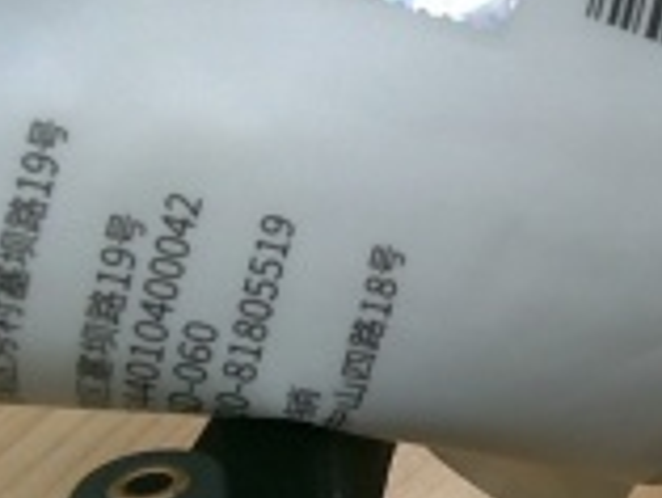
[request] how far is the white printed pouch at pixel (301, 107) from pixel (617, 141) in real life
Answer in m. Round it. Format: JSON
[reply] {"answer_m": 0.02}
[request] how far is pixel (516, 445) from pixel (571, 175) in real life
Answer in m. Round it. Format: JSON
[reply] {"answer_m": 0.02}
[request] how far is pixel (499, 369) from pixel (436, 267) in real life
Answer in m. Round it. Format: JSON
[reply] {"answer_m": 0.01}
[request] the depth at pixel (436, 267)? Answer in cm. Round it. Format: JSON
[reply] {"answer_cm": 6}
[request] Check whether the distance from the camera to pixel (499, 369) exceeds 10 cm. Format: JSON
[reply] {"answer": false}
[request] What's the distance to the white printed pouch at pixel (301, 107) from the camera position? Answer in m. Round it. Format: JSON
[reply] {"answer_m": 0.06}
